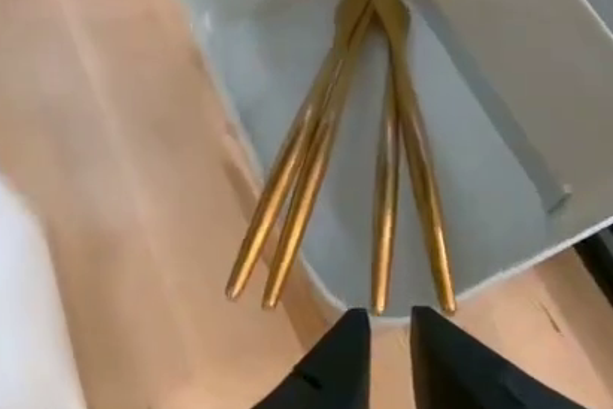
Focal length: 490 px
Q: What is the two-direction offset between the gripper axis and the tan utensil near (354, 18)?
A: left 0.2 in, then up 3.1 in
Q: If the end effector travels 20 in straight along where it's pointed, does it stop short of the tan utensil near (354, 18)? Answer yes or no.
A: no
